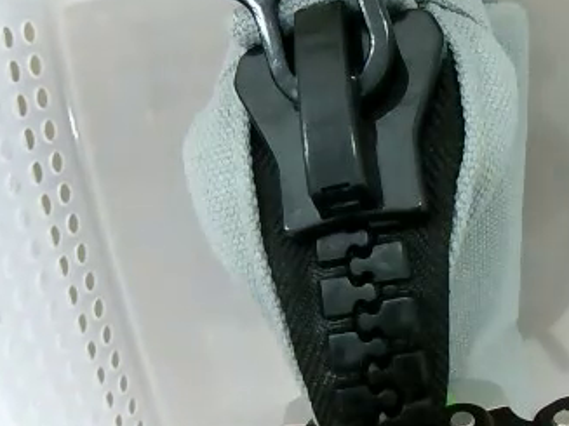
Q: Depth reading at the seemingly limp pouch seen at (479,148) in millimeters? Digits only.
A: 98
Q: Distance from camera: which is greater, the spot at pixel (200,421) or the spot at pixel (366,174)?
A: spot at pixel (200,421)
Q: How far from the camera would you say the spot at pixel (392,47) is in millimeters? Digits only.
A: 93
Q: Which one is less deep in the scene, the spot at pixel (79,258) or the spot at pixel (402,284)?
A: spot at pixel (402,284)
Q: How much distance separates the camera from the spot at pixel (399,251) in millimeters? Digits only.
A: 88
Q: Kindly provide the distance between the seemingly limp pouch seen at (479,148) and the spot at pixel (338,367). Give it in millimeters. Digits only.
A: 41
